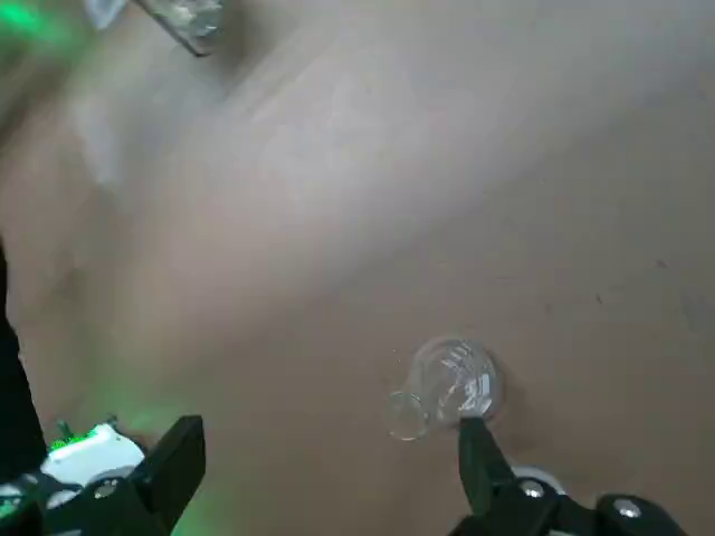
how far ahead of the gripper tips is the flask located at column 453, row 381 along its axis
27.3 centimeters from the fingertips.

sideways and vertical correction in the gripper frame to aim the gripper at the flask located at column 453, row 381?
Aligning the claw with the flask located at column 453, row 381 in gripper coordinates takes 10.3 centimeters to the right and 9.1 centimeters down.

